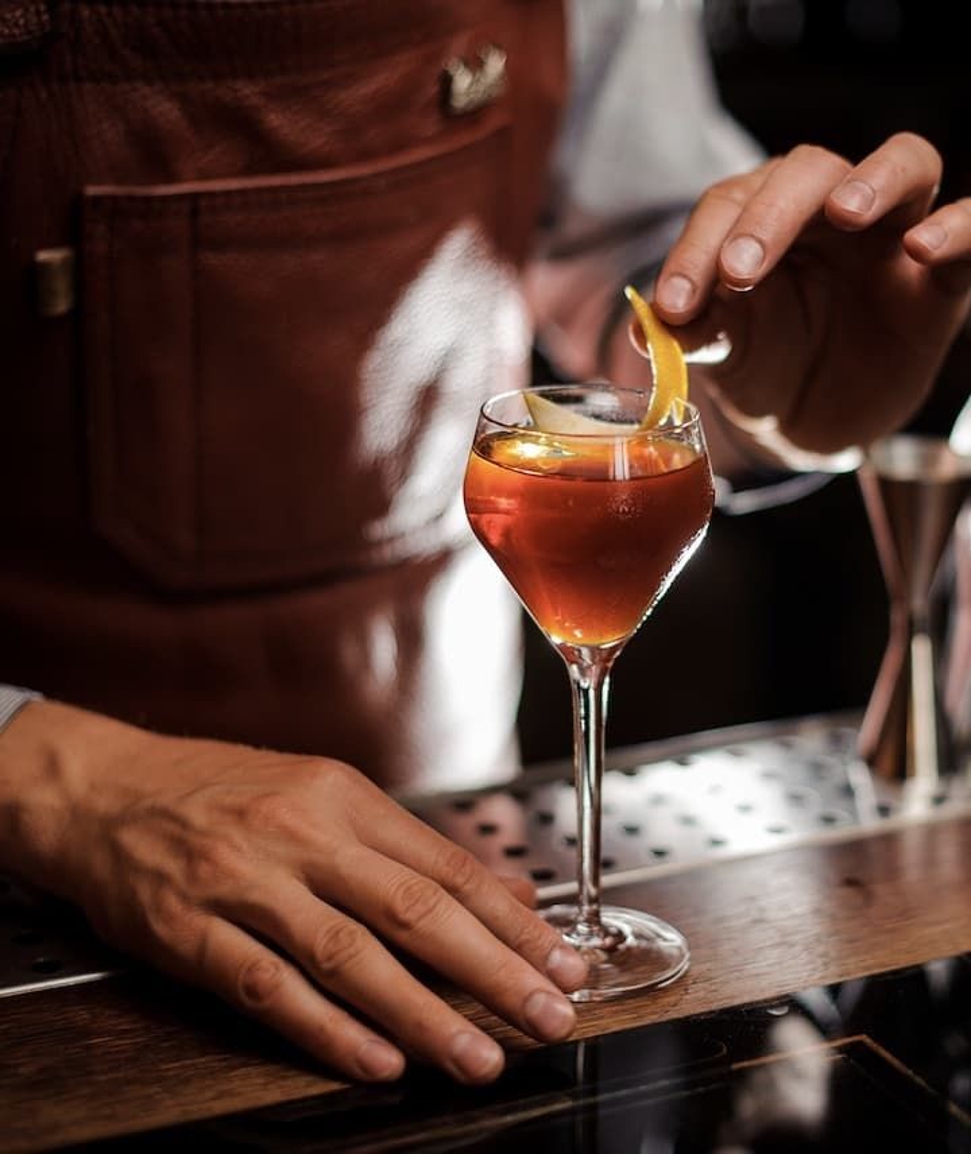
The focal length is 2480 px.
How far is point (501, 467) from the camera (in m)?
0.70
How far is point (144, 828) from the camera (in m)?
0.70
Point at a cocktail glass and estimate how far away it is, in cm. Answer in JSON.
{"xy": [590, 595], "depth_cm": 70.6}
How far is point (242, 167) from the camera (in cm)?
86.2
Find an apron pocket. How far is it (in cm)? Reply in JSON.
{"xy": [285, 363], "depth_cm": 88.8}
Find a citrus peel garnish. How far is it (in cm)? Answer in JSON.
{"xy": [660, 360], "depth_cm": 73.1}
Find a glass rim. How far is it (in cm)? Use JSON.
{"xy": [600, 434], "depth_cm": 69.9}
